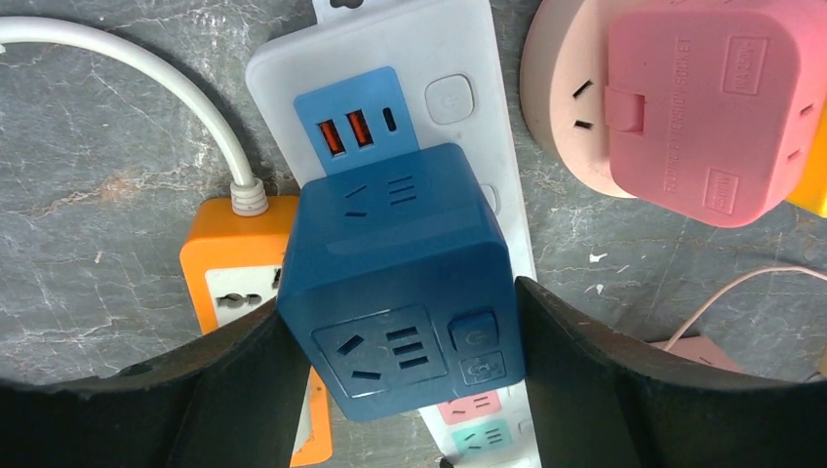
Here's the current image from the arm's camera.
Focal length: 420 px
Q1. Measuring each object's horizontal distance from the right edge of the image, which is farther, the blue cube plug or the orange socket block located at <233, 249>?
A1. the orange socket block

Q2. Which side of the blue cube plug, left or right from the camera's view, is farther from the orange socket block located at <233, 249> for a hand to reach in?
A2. right

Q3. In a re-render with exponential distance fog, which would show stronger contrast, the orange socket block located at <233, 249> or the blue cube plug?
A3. the blue cube plug

